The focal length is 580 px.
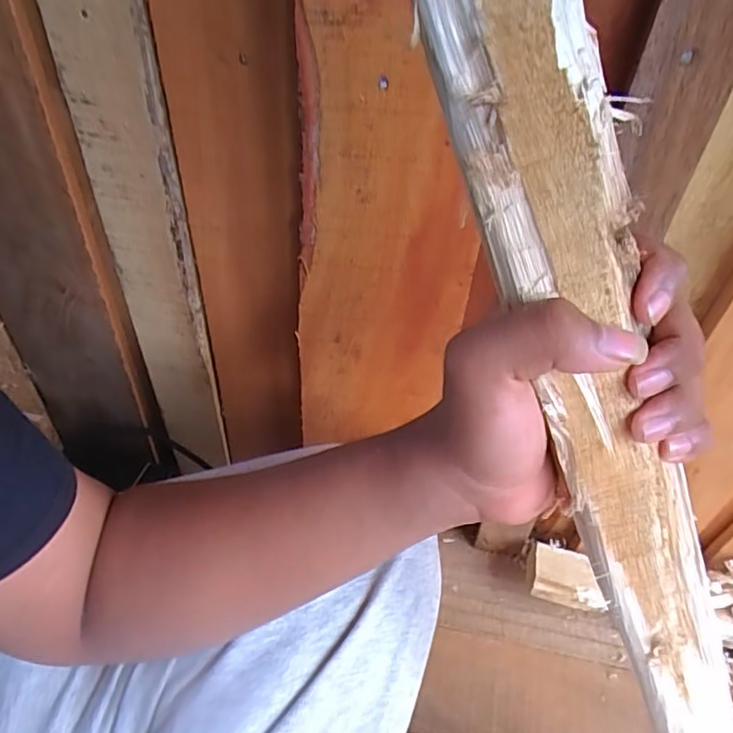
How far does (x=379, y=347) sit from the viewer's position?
1.429 ft

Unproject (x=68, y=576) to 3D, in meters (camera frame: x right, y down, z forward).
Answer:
(-0.157, 0.111, 0.304)

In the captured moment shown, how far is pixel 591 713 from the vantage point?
51.2 centimetres

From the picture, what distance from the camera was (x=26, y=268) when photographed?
0.454 metres

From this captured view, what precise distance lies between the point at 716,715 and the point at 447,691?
11.02 inches

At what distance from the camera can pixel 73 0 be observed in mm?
307

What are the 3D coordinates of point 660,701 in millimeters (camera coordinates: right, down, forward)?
(141, 161, 277)

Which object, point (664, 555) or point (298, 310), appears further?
point (298, 310)

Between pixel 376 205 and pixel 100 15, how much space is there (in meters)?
0.178

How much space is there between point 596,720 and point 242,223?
0.511 m

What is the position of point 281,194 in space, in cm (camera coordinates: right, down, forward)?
(-5.3, -10.7, 36.0)

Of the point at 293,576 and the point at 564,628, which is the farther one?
the point at 564,628

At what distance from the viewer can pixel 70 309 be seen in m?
0.473

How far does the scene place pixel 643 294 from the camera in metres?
0.201

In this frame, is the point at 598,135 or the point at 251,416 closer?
the point at 598,135

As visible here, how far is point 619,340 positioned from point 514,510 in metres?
0.089

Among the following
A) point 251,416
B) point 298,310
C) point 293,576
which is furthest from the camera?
point 251,416

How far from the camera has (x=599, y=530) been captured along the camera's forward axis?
0.236m

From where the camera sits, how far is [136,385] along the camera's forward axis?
530mm

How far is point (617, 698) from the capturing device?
0.519m

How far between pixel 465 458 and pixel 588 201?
0.332 feet

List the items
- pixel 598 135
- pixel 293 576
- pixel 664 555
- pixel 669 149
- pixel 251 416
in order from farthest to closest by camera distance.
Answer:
pixel 251 416 → pixel 669 149 → pixel 293 576 → pixel 664 555 → pixel 598 135

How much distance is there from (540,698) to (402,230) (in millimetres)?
437
